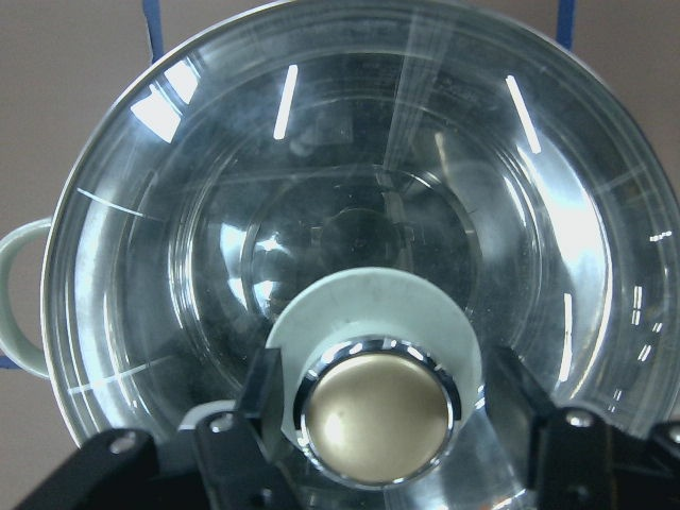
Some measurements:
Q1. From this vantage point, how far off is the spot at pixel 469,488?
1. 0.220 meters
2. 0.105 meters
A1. 1

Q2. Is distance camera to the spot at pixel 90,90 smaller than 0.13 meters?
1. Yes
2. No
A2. 2

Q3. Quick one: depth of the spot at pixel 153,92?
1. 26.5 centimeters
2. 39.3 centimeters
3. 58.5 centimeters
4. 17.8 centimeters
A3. 4

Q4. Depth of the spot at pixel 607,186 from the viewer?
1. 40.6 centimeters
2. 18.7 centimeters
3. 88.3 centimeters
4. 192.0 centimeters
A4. 2

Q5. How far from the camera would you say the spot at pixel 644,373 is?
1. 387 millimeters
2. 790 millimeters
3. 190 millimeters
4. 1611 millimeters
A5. 3

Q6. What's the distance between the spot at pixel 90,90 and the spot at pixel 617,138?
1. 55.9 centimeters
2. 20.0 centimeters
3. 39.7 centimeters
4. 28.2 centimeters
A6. 4

